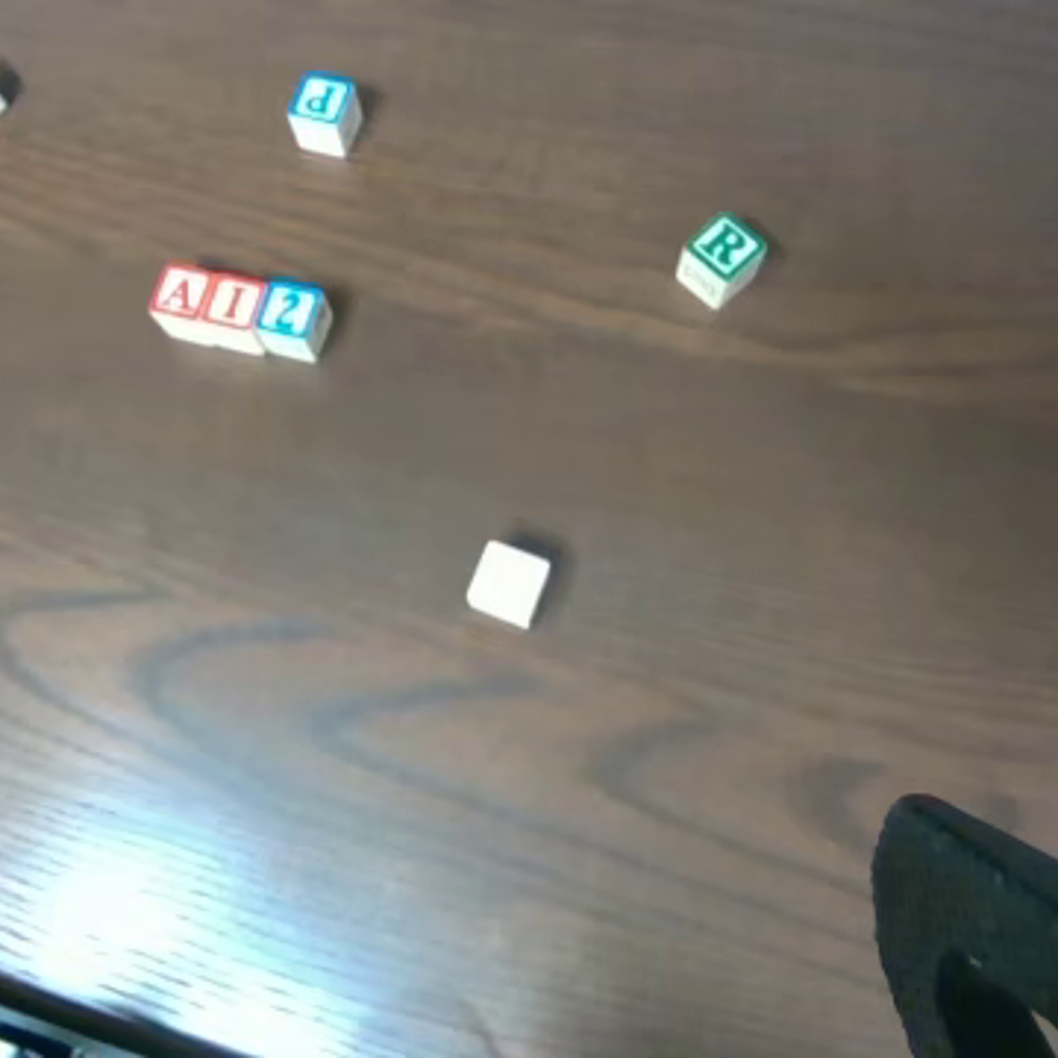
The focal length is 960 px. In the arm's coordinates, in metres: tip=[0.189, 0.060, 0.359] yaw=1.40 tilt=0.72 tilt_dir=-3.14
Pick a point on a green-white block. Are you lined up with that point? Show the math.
Green-white block: at (721, 254)
Spot straight below the gripper: (517, 811)
Gap right in the image ≈ 0.109 m
Gap up in the image ≈ 0.264 m
Image right, in the arm's axes = (cos(yaw), sin(yaw)) = (cos(1.40), sin(1.40)) = (0.170, 0.985)
Image up, in the arm's axes = (-sin(yaw), cos(yaw)) = (-0.985, 0.170)
Move = gap right × image right + gap up × image up = 0.109 × (0.170, 0.985) + 0.264 × (-0.985, 0.170) = (-0.242, 0.152) m
Target = tip + move = (0.189, 0.060) + (-0.242, 0.152) = (-0.053, 0.212) m
Distance to move = √((-0.242)² + 0.152²) = 0.286 m
Lined up (within 0.02 m)? 0.286 ≥ 0.02, so no
